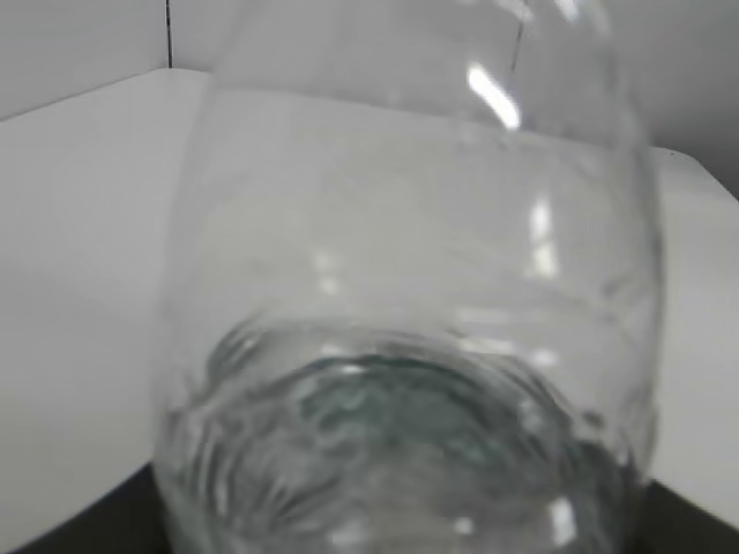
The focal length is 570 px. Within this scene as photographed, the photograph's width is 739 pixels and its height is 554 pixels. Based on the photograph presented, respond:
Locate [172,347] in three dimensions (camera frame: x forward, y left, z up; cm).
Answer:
(24.3, 8.4, -3.8)

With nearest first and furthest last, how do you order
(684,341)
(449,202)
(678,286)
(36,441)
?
(36,441) < (684,341) < (678,286) < (449,202)

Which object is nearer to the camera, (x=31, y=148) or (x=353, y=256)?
(x=353, y=256)

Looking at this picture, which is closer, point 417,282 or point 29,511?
point 29,511

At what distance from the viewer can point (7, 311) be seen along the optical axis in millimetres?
247

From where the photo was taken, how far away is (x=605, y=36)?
58.6 cm

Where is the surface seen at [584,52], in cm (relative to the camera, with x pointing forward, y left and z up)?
(57.8, -21.7, 20.8)

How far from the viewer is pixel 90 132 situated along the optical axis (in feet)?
1.484

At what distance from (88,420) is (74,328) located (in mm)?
57

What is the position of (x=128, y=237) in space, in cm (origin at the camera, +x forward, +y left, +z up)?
(31.6, 13.3, 1.2)

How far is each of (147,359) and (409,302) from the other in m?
0.125

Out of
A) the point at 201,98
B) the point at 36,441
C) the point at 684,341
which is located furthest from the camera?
the point at 201,98

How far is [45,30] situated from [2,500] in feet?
1.417

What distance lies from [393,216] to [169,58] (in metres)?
0.455

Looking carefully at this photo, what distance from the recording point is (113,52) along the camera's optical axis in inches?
22.50

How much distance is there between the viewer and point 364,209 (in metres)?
0.373

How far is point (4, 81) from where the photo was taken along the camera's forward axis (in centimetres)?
44.3

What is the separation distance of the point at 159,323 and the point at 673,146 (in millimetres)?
595

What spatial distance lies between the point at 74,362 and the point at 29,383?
0.017 m

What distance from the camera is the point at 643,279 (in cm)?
33.1

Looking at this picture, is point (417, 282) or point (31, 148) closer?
point (417, 282)

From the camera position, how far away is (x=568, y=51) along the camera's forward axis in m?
0.576

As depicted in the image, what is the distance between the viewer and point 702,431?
9.20 inches
